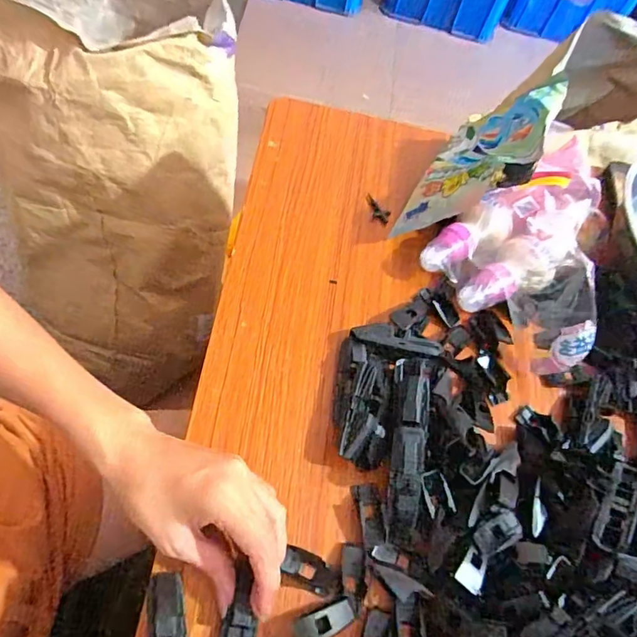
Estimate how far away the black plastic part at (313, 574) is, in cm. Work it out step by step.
Endpoints: (283, 559), (339, 585)
Physical span ≈ 3.9 cm
Apparent span = √((339 − 283)² + (585 − 559)²) = 62 px
Focal length ≈ 500 px
Distance from the camera = focal length × physical span / apparent span = 500 × 3.9 / 62 = 31.5 cm
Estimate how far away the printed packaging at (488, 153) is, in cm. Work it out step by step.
Endpoints: (394, 224), (561, 108)
Physical span ≈ 17.9 cm
Apparent span = √((561 − 394)² + (224 − 108)²) = 203 px
Distance from the camera = focal length × physical span / apparent span = 500 × 17.9 / 203 = 44.1 cm
